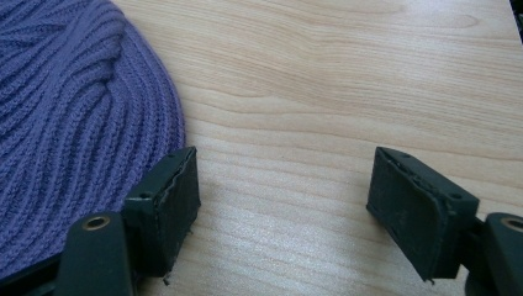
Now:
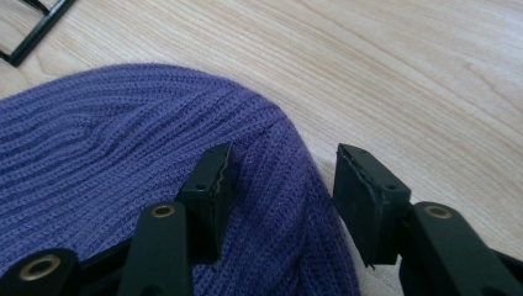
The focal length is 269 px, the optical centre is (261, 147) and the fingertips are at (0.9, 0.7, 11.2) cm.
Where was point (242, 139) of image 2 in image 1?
[72, 5]
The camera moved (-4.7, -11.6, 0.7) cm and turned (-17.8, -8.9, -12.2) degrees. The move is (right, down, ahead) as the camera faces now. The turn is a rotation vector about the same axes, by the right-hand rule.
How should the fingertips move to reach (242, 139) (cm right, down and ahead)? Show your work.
In image 1: (72, 5)
Lens distortion: small
Corrected for the turn = (72, 5) rotated by (17.8, 8.9, 12.2) degrees = (136, -148)
Shift in y = -148 − 139 = -287 px
Pixels from centre = -148 − 147 = -295 px
Depth = (focal length × move down − pixels from centre × move ahead) ÷ shift = (269 × (-11.6) − (-295) × 0.7) ÷ (-287) = (-3120.4 − (-206.5)) ÷ (-287) = -2913.9 ÷ (-287) = 10.2 cm
Right of the camera = (x − centre x) × depth ÷ focal length = (242 − 261) × 10.2 ÷ 269 = -0.7 cm
Down from the camera = (y − centre y) × depth ÷ focal length = (139 − 147) × 10.2 ÷ 269 = -0.3 cm
Offset = (right, down, depth) − fingertips = (-0.7, -0.3, 10.2) − (0.9, 0.7, 11.2) = (-1.6, -1.0, -1.0) cm
Between the fingers? maybe
